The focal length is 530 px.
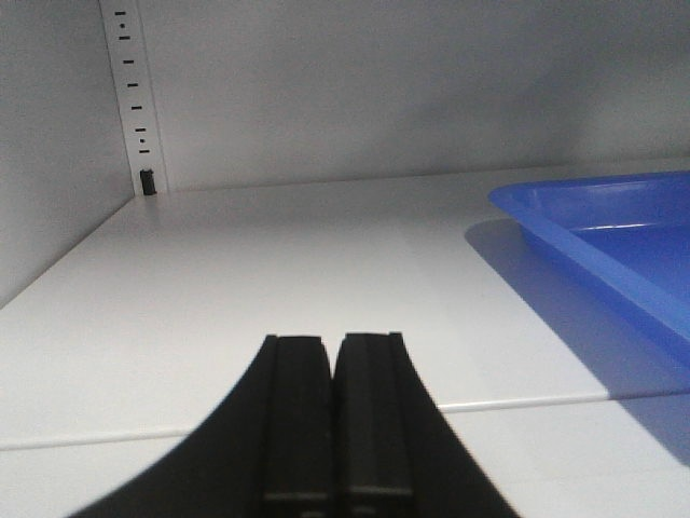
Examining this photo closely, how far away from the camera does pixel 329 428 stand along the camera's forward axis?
8.2 centimetres

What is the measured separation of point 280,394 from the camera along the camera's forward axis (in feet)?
0.312

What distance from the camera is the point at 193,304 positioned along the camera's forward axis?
27.1 cm

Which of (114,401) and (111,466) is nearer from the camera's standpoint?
(111,466)

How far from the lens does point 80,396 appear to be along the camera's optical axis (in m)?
0.200

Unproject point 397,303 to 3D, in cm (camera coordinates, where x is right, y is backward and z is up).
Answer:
(3.1, -25.9, -3.4)

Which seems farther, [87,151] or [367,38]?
[367,38]

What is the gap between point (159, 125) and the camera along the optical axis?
499 millimetres

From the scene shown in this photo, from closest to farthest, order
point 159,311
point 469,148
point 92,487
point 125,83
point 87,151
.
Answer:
1. point 92,487
2. point 159,311
3. point 87,151
4. point 125,83
5. point 469,148

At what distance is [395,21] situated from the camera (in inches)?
18.99

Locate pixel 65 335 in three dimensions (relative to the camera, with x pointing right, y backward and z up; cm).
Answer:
(-12.5, -24.9, -4.7)

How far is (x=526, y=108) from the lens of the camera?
51.5cm

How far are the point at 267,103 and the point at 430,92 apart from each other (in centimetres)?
15.4

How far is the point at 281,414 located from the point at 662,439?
0.134 m

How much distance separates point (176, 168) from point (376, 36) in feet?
0.742

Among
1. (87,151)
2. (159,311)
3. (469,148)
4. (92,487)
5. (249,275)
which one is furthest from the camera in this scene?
(469,148)

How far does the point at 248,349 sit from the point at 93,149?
0.273 metres

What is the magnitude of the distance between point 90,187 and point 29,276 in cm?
11.8

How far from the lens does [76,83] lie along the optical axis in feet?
1.300

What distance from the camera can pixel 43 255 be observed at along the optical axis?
0.325 meters

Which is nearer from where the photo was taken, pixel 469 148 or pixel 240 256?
pixel 240 256

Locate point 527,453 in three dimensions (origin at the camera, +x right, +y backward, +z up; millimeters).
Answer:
(58, -159, -65)

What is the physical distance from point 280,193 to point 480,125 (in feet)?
0.676
